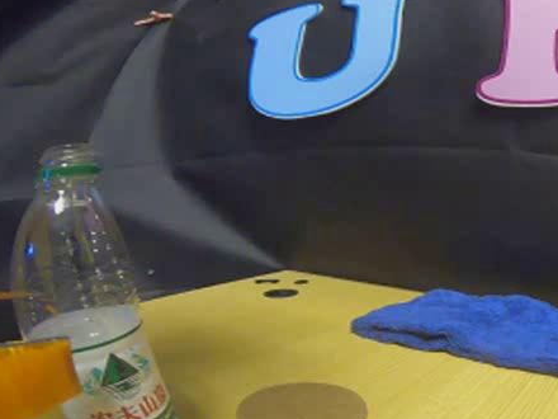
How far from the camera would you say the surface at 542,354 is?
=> 249 millimetres
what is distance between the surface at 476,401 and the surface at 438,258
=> 289 millimetres
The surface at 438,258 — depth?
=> 479 millimetres
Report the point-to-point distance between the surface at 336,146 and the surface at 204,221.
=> 319 millimetres
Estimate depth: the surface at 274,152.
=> 708 millimetres
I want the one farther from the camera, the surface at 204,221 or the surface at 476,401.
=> The surface at 204,221
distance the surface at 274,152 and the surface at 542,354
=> 580 millimetres
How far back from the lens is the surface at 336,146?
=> 582 millimetres
